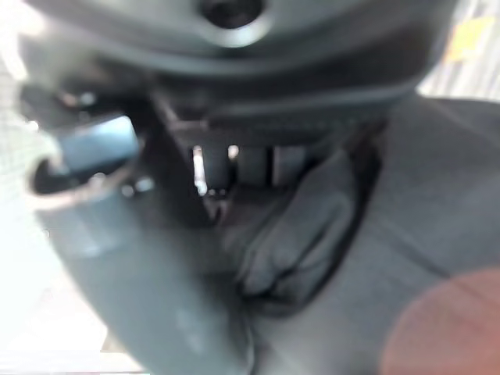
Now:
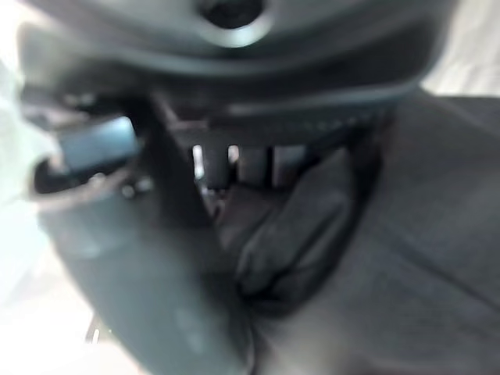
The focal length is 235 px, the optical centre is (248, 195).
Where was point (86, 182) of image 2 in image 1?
on the gripper
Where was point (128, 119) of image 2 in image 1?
on the gripper
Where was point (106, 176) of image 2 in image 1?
on the gripper
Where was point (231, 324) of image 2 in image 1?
on the gripper
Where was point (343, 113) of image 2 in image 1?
on the gripper
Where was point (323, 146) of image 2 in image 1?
on the gripper
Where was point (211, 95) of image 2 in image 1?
on the gripper
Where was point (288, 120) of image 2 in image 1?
on the gripper
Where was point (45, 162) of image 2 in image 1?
on the gripper
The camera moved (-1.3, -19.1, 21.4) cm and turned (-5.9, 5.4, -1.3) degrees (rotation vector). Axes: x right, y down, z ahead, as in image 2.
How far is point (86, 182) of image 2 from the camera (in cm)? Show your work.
Match in image 1: it moves with the camera, so can't triangulate
Estimated depth: about 5.5 cm
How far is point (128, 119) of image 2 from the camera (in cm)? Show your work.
Match in image 1: it moves with the camera, so can't triangulate
Estimated depth: about 5.6 cm
